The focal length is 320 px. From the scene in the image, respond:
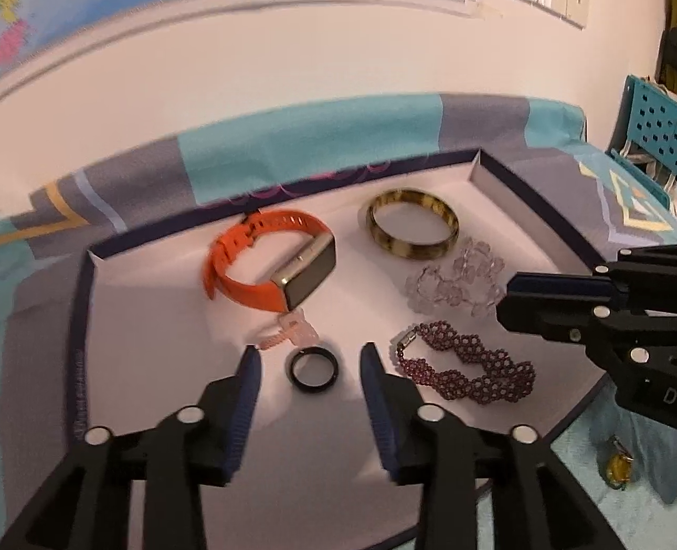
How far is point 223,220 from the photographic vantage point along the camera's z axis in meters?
0.183

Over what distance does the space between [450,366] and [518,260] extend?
98 millimetres

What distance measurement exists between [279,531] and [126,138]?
27.4 centimetres

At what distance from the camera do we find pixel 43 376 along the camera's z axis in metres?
0.121

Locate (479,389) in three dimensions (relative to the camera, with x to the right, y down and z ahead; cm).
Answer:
(6.7, 5.3, 13.4)

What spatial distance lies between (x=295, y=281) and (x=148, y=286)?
0.092 m

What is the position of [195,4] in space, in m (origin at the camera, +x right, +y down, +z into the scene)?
(-0.096, -0.194, 0.152)

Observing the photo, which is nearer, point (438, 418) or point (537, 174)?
point (438, 418)

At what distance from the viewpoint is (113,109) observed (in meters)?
0.177

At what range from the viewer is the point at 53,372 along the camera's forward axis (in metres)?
0.124

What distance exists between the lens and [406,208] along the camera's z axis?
22.0 cm

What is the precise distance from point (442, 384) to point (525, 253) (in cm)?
12.0

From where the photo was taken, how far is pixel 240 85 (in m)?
0.215

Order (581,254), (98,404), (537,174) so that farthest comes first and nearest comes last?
1. (537,174)
2. (581,254)
3. (98,404)

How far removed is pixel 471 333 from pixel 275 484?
117mm

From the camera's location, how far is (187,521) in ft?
0.138

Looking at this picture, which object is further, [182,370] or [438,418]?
[182,370]

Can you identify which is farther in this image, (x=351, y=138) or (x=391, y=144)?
(x=391, y=144)

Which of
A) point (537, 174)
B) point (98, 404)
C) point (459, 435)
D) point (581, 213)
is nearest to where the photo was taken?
point (459, 435)

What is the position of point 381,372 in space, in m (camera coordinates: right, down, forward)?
(0.014, 0.030, 0.097)

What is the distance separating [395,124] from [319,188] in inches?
5.36

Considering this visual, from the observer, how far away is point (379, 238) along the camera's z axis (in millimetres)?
191

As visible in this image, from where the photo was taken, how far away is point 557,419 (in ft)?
0.402
